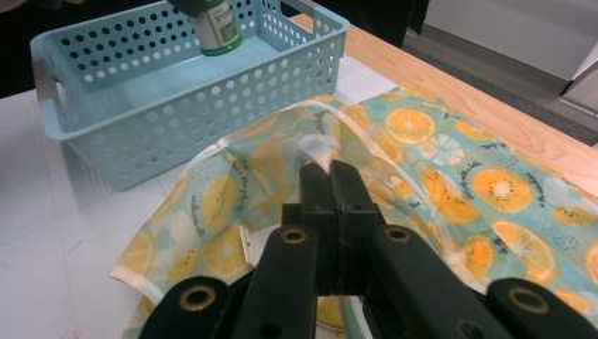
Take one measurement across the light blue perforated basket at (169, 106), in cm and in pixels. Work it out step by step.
Real span ≈ 28.3 cm
Opposite edges: (43, 122), (344, 41)
Span in the image = sqrt((344 - 43)^2 + (122 - 41)^2) = 312 px
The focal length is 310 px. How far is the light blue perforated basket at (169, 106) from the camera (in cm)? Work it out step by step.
Depth = focal length * real span / span in the image = 310 * 28.3 / 312 = 28.1 cm
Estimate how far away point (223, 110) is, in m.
0.296
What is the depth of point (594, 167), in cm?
31.4
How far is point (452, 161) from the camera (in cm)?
29.2
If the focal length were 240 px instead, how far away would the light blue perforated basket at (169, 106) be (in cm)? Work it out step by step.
Depth = focal length * real span / span in the image = 240 * 28.3 / 312 = 21.8 cm
